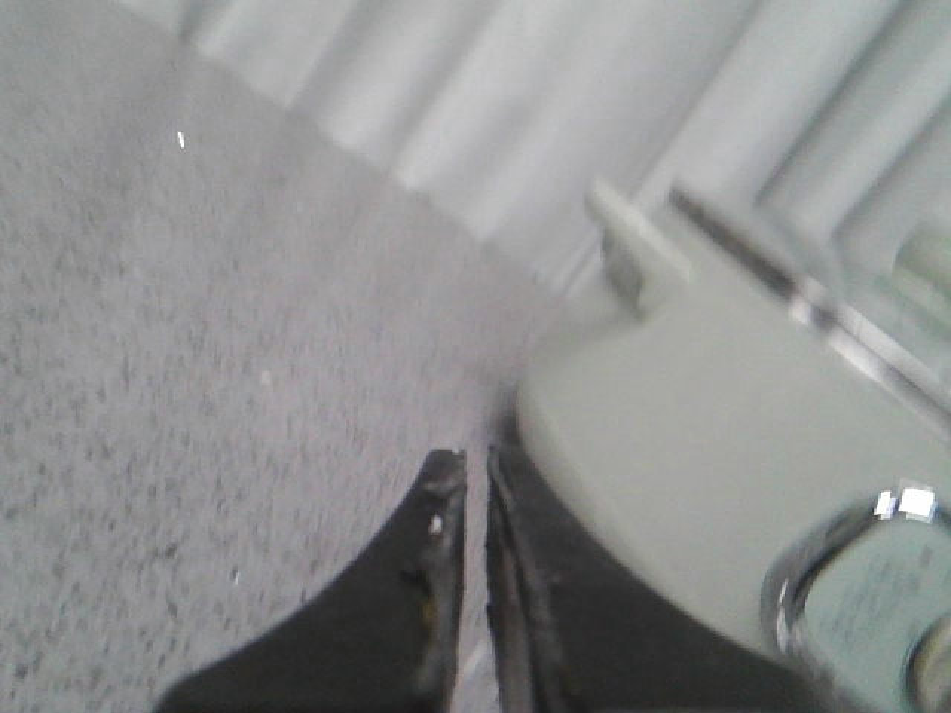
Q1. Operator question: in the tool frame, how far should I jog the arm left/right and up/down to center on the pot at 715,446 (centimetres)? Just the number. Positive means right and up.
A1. 8.7, -5.9

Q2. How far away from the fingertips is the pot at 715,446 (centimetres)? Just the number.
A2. 16.8

